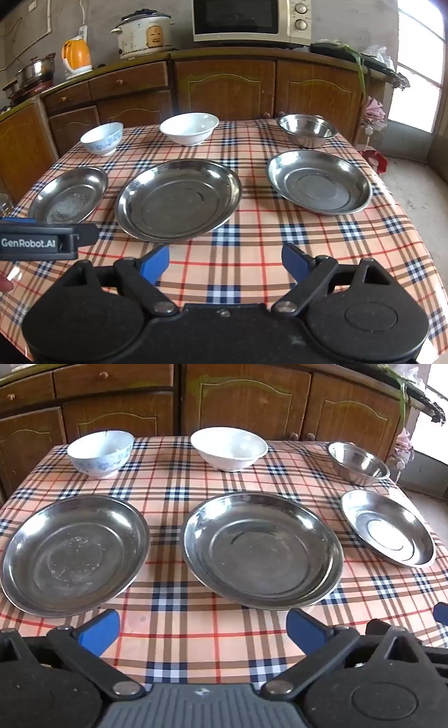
- I want to know how far the desk at (191, 642) is from the camera. Roughly is fine.
- Looks like 256 mm.
- Can you tell me whether the blue-patterned white bowl at (100, 458) or the spot at pixel (132, 661) is closer to the camera?
- The spot at pixel (132, 661), it seems.
- What's the as-the-crow-flies distance from the blue-patterned white bowl at (100, 458) to the spot at pixel (207, 365)? Roughly is fine.
- It's about 460 mm.
- Give an estimate of the distance between the desk at (191, 642) and the spot at pixel (46, 500). Roughly is fine.
- Just about 369 mm.
- Please tell me whether the spot at pixel (207, 365) or the spot at pixel (94, 521) is farther from the camera.
- The spot at pixel (207, 365), it's more distant.
- Which is more close to camera, the spot at pixel (23, 455) or the spot at pixel (46, 500)?
- The spot at pixel (46, 500), it seems.
